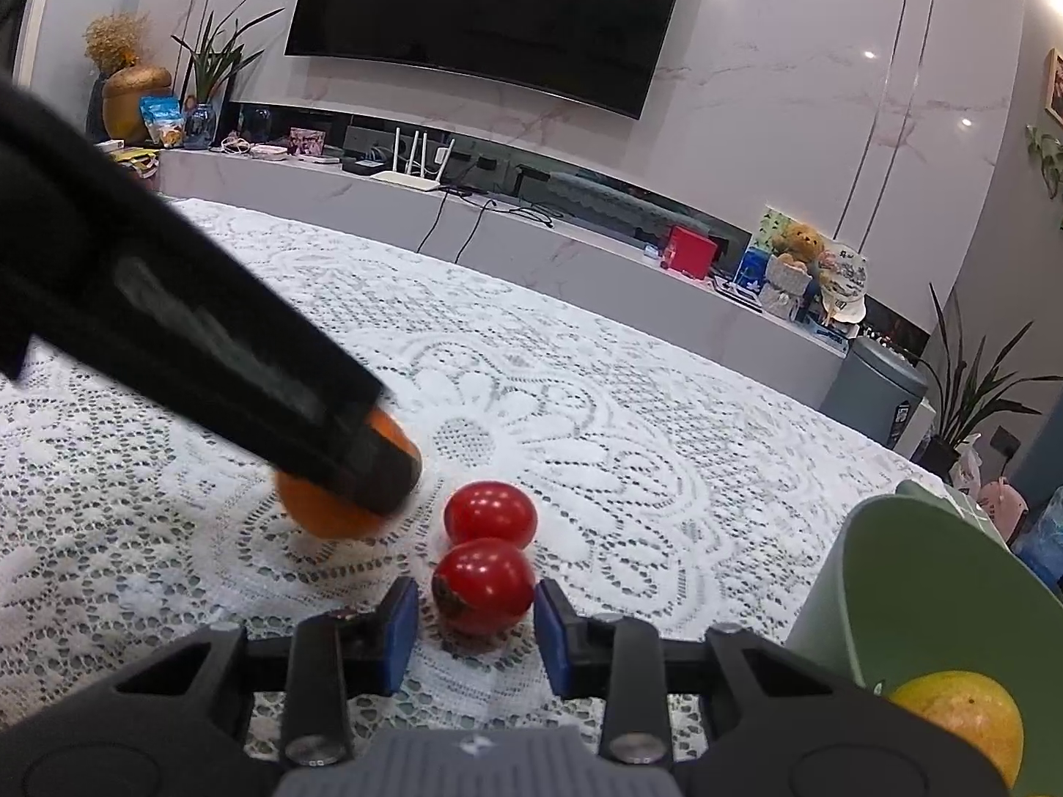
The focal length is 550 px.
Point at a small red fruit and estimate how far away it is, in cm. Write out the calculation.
Position in the image: (484, 584)
Edges: (435, 603), (532, 571)
Size in the image = sqrt((532 - 435)**2 + (603 - 571)**2) = 102 px
Real size ~ 2.8 cm
Depth = focal length * real size / size in the image = 550 * 2.8 / 102 = 15.1 cm
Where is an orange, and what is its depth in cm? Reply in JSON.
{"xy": [325, 515], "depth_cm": 14.5}
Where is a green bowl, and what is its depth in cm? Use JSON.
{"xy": [916, 591], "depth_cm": 15.2}
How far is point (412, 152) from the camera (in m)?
1.553
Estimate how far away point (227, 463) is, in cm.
20.1
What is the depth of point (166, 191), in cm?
163.4
